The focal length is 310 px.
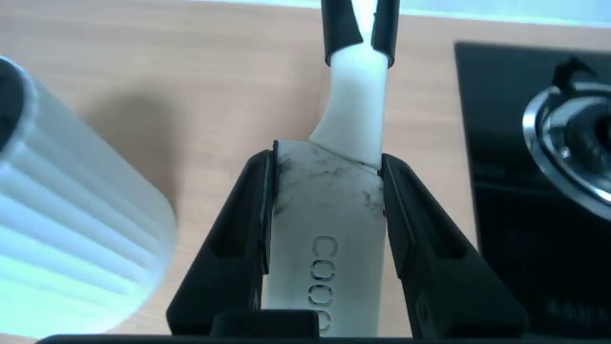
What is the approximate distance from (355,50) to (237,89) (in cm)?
37.9

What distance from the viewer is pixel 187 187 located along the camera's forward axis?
0.389 metres

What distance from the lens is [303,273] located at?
0.109m

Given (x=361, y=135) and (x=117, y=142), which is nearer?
(x=361, y=135)

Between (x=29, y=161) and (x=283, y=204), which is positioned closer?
(x=283, y=204)

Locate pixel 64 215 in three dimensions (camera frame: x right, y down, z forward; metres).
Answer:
(-0.148, 0.027, 0.189)

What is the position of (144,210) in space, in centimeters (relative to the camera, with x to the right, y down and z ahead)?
(-14.1, 3.5, 27.2)

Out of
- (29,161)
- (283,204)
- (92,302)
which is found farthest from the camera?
(92,302)

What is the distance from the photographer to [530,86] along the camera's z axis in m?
0.428

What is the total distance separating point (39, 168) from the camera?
0.560ft

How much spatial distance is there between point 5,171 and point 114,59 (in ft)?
1.480

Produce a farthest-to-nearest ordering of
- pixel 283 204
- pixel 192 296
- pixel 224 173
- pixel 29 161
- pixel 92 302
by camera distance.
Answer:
pixel 224 173 → pixel 92 302 → pixel 29 161 → pixel 283 204 → pixel 192 296

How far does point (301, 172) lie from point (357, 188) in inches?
0.84

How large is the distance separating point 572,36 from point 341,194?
22.97 inches

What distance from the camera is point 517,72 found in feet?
1.459

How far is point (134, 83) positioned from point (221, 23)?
0.185 m

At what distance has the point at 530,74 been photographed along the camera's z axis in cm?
44.1

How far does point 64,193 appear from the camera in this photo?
0.187m

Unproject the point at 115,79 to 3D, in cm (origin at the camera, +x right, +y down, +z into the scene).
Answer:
(-30.4, -14.8, 49.4)

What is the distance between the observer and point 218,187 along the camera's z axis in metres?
0.385

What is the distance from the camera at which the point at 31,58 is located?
537 millimetres

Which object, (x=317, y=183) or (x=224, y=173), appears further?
(x=224, y=173)

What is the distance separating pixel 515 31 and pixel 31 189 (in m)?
0.623
